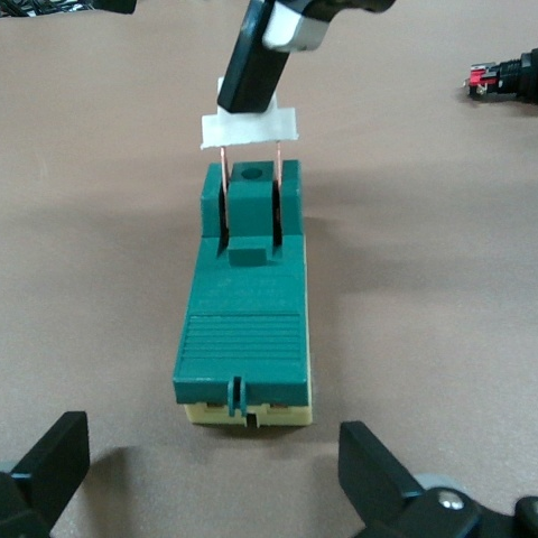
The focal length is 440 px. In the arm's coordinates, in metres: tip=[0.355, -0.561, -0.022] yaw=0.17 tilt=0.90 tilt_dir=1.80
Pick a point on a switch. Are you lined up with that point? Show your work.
Switch: at (246, 325)
Where the gripper would land, going straight down: (216, 438)
Offset right in the image ≈ 0.016 m
Offset up in the image ≈ 0.018 m
Image right, in the arm's axes = (cos(yaw), sin(yaw)) = (cos(0.17), sin(0.17)) = (0.986, 0.169)
Image up, in the arm's axes = (-sin(yaw), cos(yaw)) = (-0.169, 0.986)
Move = offset right × image right + offset up × image up = 0.016 × (0.986, 0.169) + 0.018 × (-0.169, 0.986) = (0.013, 0.020) m
New position = tip + move = (0.355, -0.561) + (0.013, 0.020) = (0.368, -0.541) m
Length of the move = √(0.013² + 0.020²) = 0.024 m
Lined up (within 0.02 m)? 0.024 ≥ 0.02, so no
